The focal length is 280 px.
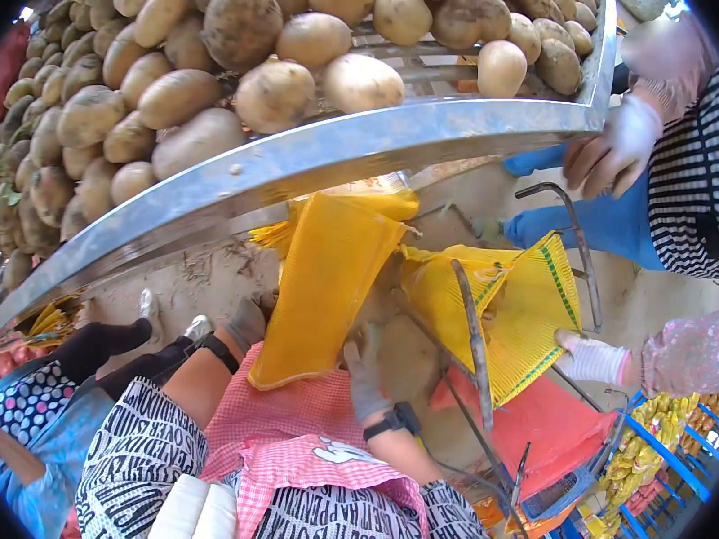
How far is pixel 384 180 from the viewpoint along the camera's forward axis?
0.711m

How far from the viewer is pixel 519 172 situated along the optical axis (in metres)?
0.855

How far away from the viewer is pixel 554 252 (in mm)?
335

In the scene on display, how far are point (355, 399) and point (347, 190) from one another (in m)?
0.436

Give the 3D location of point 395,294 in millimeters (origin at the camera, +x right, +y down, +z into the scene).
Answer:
(130, 92, 994)

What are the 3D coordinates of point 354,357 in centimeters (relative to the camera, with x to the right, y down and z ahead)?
(-0.8, 14.2, 43.1)

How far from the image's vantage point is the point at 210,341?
1.237 ft

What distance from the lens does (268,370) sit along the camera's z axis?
44.6 cm

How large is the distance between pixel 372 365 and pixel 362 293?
131mm

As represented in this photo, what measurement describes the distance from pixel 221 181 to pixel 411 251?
839 millimetres

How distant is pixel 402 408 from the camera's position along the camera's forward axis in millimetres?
444

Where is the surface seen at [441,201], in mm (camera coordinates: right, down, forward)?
(303, -249, 963)

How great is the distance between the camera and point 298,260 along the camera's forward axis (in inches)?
15.78

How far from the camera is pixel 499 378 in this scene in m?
0.395

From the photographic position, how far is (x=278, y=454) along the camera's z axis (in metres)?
0.236
